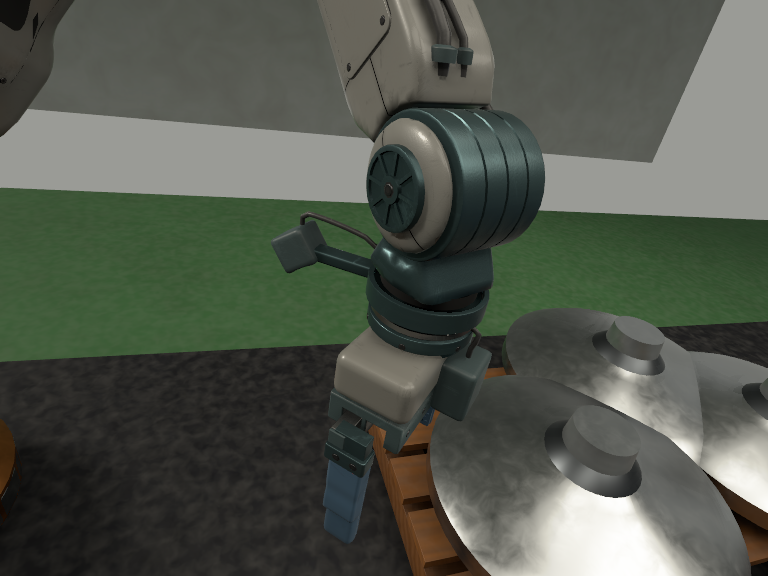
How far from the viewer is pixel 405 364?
24.9 centimetres

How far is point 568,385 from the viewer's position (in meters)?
1.606

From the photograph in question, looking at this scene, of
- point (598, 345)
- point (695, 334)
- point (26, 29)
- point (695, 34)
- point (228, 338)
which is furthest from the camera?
point (695, 34)

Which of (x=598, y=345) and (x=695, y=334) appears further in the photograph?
(x=695, y=334)

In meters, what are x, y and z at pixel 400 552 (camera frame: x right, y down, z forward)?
(0.047, 0.756, 1.350)

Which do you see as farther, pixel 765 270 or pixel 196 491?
pixel 765 270

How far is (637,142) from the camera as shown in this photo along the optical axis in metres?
6.412

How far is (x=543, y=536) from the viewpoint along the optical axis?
1105 millimetres

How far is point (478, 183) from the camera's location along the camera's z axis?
20.0cm

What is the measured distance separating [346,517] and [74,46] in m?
5.311

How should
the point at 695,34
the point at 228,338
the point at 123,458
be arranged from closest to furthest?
the point at 123,458, the point at 228,338, the point at 695,34

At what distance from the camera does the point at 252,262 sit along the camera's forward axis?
2.621m

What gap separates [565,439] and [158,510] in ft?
3.783

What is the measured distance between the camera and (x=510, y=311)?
2.599 m

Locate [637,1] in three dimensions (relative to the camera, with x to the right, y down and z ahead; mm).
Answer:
(2883, -3259, 5373)

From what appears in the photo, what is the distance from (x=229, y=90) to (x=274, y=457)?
4.237 m

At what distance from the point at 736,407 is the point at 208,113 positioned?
4.877 m

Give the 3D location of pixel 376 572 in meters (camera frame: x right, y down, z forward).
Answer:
(-0.021, 0.778, 1.292)

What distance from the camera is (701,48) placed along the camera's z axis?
19.399ft

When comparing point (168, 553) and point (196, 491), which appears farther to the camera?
point (196, 491)

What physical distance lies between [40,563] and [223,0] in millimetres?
4614

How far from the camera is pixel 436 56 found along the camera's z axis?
0.208 m

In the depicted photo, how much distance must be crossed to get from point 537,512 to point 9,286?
2.332 meters
